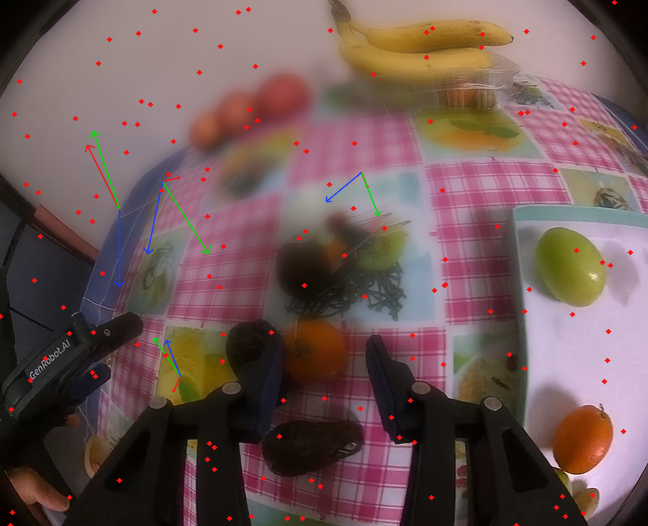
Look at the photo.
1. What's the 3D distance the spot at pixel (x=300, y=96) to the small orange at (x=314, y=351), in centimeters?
About 32.4 cm.
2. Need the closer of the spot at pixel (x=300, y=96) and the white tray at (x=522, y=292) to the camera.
The white tray at (x=522, y=292).
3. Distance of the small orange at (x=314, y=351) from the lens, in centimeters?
About 11.8 cm.
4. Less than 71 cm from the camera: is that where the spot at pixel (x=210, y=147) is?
Yes.
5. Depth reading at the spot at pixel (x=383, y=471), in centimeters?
About 10.3 cm.
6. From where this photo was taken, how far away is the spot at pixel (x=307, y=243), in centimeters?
About 18.5 cm.
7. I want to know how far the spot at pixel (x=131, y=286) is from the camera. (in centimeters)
About 27.7 cm.
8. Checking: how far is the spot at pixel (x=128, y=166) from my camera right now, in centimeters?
About 48.8 cm.
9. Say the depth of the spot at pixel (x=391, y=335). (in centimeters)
About 13.6 cm.
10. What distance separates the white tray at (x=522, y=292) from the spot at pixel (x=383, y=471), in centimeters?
About 11.8 cm.
